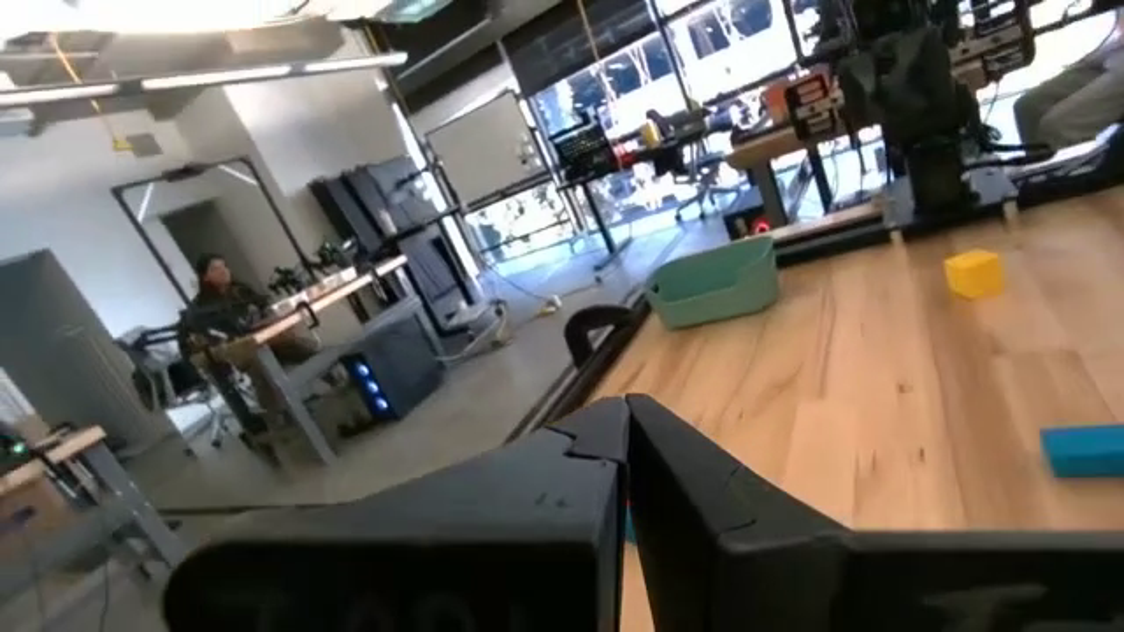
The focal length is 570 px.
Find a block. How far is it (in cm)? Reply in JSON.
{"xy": [973, 269], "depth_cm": 47.1}
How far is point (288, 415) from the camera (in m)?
3.508
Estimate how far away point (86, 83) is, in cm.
363.3
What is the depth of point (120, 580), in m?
2.875
